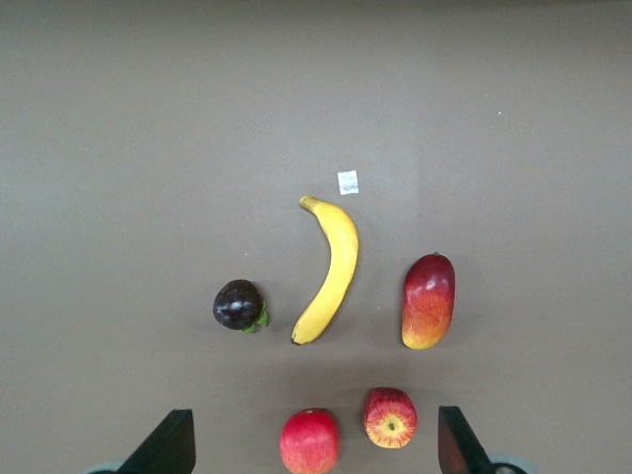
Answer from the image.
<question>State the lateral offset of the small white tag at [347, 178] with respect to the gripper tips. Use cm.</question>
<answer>1.3 cm to the right.</answer>
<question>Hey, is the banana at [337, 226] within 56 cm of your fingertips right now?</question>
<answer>Yes.</answer>
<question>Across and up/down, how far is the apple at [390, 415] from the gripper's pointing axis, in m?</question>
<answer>0.064 m to the right, then 0.151 m down.</answer>
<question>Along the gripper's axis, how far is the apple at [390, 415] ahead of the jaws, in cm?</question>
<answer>31.7 cm.</answer>
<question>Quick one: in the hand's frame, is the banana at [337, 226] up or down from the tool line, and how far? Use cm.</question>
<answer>7.3 cm up.</answer>
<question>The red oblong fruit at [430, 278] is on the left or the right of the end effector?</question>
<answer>Right.</answer>
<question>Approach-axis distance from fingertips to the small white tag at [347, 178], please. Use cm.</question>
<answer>38.7 cm.</answer>
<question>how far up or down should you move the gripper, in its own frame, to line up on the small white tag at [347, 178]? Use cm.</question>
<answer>13.5 cm up.</answer>
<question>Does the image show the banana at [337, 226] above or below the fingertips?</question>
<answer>Above.</answer>
